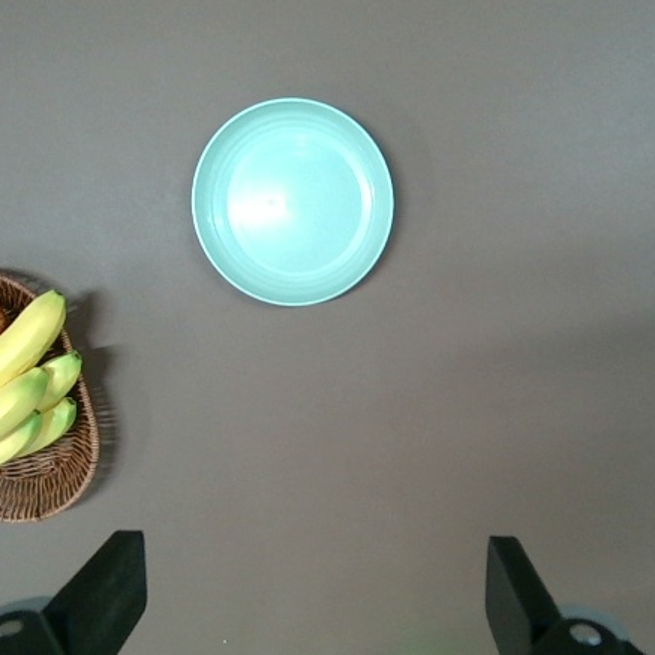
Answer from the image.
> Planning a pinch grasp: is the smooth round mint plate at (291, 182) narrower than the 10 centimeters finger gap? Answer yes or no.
no
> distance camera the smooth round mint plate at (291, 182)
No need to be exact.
roughly 58 centimeters
